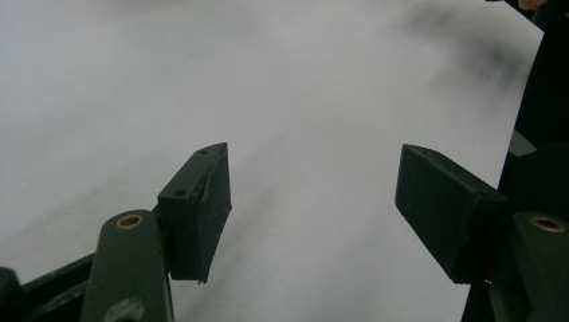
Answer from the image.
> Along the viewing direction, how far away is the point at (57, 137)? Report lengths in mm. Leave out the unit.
140
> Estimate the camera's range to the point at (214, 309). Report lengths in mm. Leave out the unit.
128
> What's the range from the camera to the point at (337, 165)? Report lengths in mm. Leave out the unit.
190
